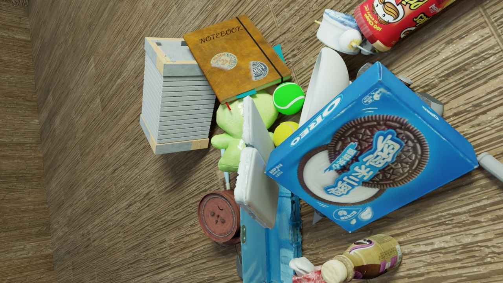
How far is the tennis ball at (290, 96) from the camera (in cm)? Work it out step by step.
Endpoints: (288, 82), (288, 115)
Physical size: about 6.7 cm
Size in pixels = 115 - 82 = 33 px
Focal length: about 360 px
Depth = focal length * physical size / size in pixels = 360 * 6.7 / 33 = 73.1 cm
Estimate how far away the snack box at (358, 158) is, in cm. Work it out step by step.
Endpoints: (316, 209), (432, 108)
Physical size: about 23.4 cm
Size in pixels = sqrt((432 - 316)^2 + (209 - 108)^2) = 154 px
Depth = focal length * physical size / size in pixels = 360 * 23.4 / 154 = 54.7 cm
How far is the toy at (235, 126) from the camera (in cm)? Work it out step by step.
Endpoints: (272, 96), (218, 168)
Physical size: about 19.2 cm
Size in pixels = sqrt((272 - 218)^2 + (168 - 96)^2) = 90 px
Depth = focal length * physical size / size in pixels = 360 * 19.2 / 90 = 76.8 cm
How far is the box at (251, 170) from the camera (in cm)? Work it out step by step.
Endpoints: (248, 96), (272, 228)
Physical size: about 23.6 cm
Size in pixels = sqrt((272 - 248)^2 + (228 - 96)^2) = 134 px
Depth = focal length * physical size / size in pixels = 360 * 23.6 / 134 = 63.4 cm
